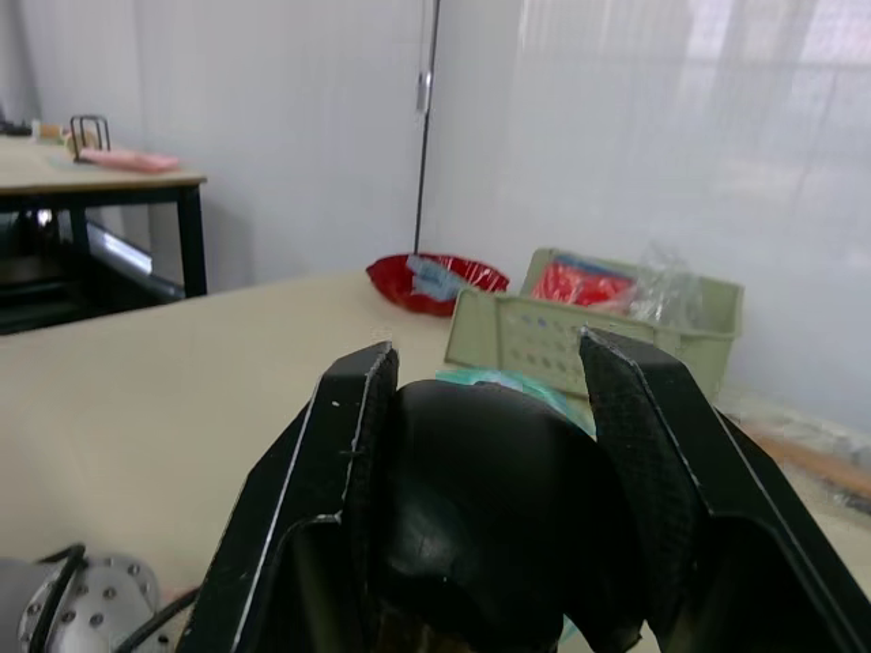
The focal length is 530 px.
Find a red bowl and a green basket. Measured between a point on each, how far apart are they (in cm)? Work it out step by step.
Red bowl: at (388, 272), depth ≈ 87.8 cm
Green basket: at (500, 332), depth ≈ 60.2 cm
Gap in the image plane ≈ 17.9 cm
Depth gap = 87.8 - 60.2 = 27.6 cm
Straight-line distance = sqrt(gap in the image plane^2 + depth gap^2) = sqrt(17.9^2 + 27.6^2) = 32.9 cm
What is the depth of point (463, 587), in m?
0.063
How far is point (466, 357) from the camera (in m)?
0.632
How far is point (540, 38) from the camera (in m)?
0.857
